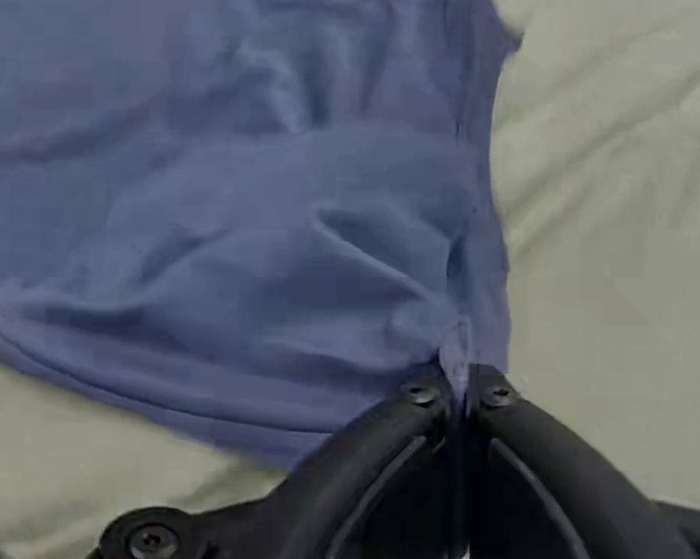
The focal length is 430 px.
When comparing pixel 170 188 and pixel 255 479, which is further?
pixel 170 188

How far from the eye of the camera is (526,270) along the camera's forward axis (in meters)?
0.180

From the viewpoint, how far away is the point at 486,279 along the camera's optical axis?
164 mm

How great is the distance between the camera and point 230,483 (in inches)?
5.98

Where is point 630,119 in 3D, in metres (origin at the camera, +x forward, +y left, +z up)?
(0.219, -0.177, 0.097)

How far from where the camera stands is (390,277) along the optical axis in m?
0.149

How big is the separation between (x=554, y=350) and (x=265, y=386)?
112 millimetres

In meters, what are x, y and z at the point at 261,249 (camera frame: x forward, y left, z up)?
(0.168, 0.035, 0.011)

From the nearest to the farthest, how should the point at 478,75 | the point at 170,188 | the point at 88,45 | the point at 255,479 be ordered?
the point at 255,479 < the point at 170,188 < the point at 478,75 < the point at 88,45

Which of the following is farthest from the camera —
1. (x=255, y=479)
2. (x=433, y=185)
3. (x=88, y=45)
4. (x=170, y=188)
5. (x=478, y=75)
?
(x=88, y=45)

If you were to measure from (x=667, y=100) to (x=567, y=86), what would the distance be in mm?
83

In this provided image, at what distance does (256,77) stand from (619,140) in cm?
22.2

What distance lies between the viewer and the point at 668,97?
0.229 metres

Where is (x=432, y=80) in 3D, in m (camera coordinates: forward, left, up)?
(0.228, -0.045, 0.115)

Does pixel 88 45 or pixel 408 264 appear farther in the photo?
pixel 88 45

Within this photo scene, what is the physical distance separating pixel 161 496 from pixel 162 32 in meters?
0.293

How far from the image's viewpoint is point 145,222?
0.629 feet

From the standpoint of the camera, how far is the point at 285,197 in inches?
7.38

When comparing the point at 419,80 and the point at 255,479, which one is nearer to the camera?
the point at 255,479

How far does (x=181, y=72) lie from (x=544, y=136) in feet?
0.755

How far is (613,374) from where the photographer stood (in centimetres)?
15.5

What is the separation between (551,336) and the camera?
16.5cm

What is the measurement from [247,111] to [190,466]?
17.5 centimetres
